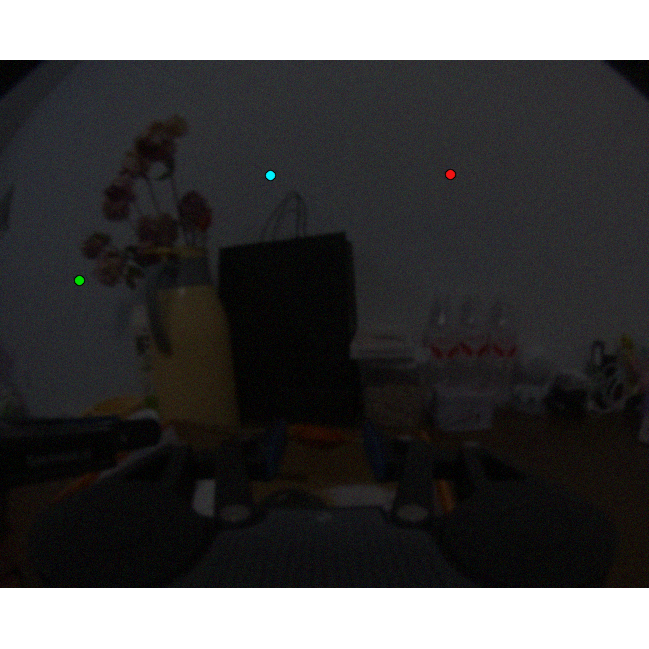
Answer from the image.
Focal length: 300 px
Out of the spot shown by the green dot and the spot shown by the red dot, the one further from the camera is the spot shown by the green dot.
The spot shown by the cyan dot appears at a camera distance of 22.4 in.
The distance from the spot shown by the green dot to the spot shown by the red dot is 44.0 in.
